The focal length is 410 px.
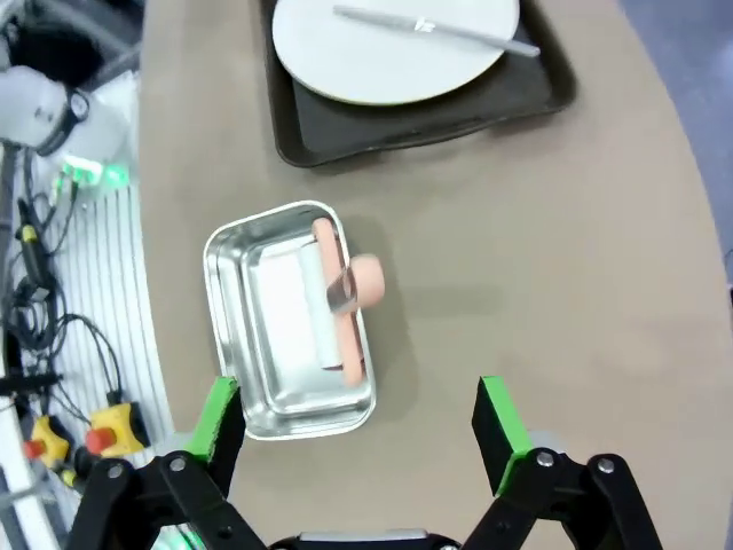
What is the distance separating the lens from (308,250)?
330 millimetres

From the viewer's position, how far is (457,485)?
0.341 meters

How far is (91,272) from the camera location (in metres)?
0.619

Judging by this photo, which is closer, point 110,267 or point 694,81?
point 110,267

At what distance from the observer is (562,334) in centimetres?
33.0

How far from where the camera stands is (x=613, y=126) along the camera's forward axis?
32.7 cm

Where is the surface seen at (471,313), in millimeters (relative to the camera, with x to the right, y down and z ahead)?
(88, 26, 348)

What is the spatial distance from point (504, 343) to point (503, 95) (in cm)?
22.8

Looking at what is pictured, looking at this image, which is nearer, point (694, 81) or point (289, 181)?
point (289, 181)

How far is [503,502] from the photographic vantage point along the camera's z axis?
0.078 meters

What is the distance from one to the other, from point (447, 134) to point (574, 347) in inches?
8.33

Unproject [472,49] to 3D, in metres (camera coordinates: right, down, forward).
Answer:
(0.098, -0.218, 0.338)

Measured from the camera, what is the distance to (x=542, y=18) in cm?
31.7

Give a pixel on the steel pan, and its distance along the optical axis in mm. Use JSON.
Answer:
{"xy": [247, 345], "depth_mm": 375}

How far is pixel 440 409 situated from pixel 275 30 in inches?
16.39

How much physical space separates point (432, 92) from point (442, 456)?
326 millimetres

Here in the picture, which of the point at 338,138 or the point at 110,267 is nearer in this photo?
the point at 338,138

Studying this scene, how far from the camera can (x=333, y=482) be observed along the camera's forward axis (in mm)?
364
